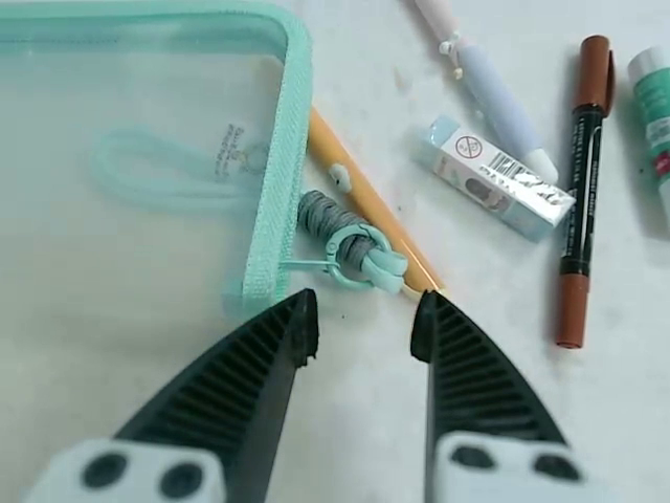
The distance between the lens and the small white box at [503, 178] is 18 centimeters.
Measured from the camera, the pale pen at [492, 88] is 20 centimeters away.
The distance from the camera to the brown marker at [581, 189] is 19 centimeters.
